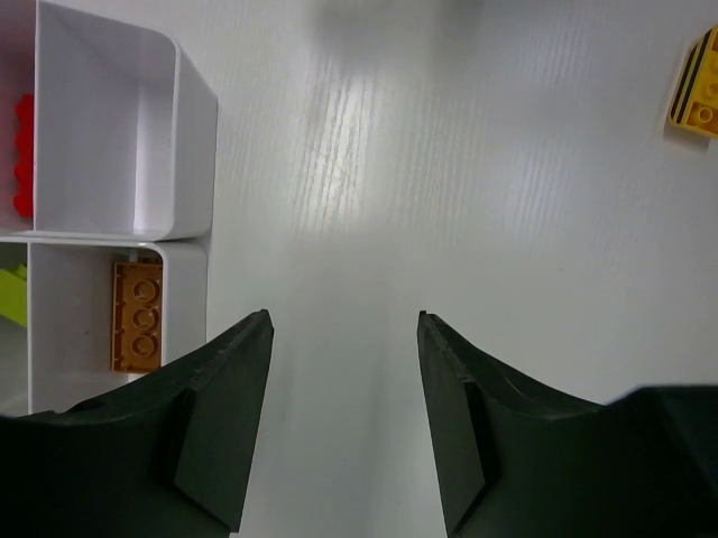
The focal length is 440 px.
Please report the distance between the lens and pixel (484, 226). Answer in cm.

28.0 cm

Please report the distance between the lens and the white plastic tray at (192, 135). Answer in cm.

22.0 cm

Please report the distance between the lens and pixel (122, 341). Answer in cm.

25.1 cm

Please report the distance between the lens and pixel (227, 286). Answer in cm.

27.3 cm

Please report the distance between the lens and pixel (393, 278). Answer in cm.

27.9 cm

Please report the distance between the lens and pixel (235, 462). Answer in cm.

10.9 cm

